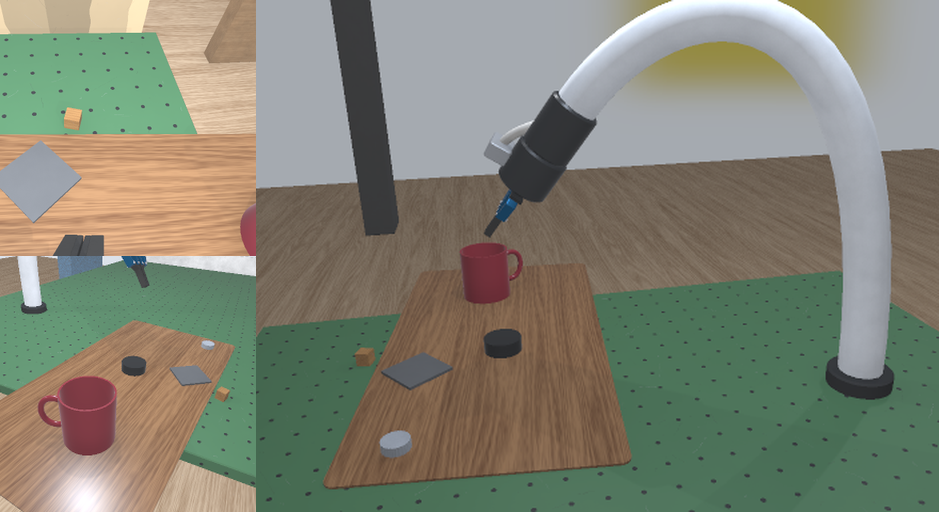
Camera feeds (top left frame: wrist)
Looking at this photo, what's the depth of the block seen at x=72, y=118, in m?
As far as I can tell, the block seen at x=72, y=118 is 0.358 meters from the camera.
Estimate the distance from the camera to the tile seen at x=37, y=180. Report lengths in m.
Measured from the camera, the tile seen at x=37, y=180 is 0.314 meters away.
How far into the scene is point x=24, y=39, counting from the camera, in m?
Looking through the camera, point x=24, y=39 is about 0.459 meters away.
